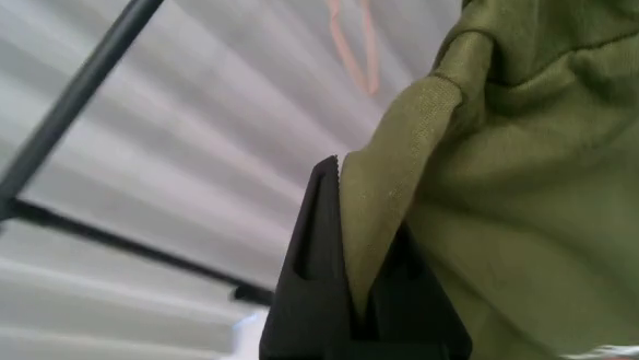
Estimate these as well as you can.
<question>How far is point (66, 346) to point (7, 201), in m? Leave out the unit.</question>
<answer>1.080</answer>
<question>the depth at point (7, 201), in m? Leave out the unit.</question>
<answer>0.379</answer>
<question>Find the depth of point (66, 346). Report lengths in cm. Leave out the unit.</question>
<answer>116.5</answer>
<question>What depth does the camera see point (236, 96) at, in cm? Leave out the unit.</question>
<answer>111.3</answer>
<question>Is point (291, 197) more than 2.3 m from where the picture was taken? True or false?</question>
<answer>false</answer>
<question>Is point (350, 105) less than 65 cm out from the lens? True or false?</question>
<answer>false</answer>
